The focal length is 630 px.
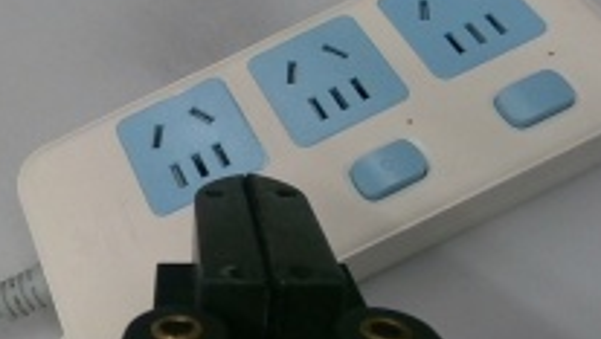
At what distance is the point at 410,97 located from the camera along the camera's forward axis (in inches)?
6.83

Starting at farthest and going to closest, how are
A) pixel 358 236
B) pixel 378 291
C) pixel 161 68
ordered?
pixel 161 68, pixel 378 291, pixel 358 236

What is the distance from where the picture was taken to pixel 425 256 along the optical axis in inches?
7.30

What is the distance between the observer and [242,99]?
17.5 cm

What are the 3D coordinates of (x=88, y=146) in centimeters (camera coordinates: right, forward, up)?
(-6.0, 17.1, 0.7)

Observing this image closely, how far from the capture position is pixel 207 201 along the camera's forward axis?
0.104 m

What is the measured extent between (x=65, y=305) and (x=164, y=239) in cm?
3.0

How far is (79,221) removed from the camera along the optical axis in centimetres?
16.1

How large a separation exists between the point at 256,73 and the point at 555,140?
77 mm

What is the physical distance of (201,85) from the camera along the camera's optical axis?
178mm

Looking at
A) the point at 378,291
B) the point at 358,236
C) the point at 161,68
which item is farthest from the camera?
the point at 161,68

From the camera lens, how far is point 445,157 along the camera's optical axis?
6.54 inches

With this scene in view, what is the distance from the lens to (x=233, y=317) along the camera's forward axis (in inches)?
3.08

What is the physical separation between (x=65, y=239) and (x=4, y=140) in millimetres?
71

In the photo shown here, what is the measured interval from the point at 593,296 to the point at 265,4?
0.136 meters

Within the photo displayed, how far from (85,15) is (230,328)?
18.7cm

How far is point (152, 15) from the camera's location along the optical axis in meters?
0.229

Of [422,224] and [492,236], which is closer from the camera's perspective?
[422,224]

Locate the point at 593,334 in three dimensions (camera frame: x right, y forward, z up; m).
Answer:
(0.072, 0.174, -0.042)

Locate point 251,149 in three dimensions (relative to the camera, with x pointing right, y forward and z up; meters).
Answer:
(-0.014, 0.168, 0.005)

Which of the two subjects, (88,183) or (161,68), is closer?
(88,183)

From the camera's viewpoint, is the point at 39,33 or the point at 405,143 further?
the point at 39,33

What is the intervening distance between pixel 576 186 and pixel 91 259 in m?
0.136
